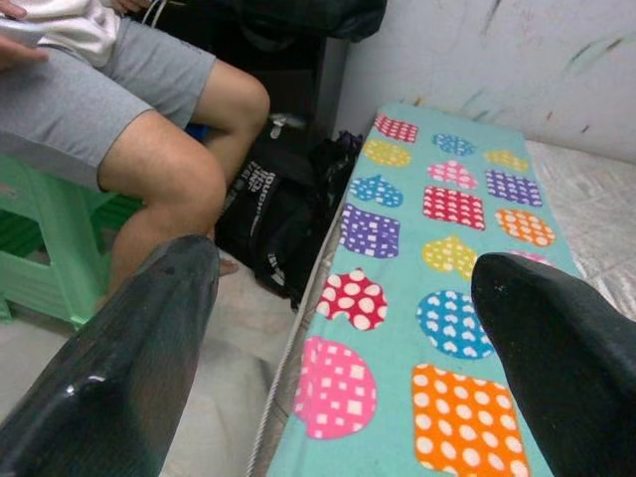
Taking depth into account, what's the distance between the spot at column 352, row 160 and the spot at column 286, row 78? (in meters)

0.274 metres

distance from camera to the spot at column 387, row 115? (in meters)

1.251 metres

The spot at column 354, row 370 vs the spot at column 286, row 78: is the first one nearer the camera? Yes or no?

yes

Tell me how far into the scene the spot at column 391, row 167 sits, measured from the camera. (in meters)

1.002 metres

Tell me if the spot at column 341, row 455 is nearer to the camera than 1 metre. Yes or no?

yes

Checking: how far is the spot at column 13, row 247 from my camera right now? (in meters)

0.852 metres

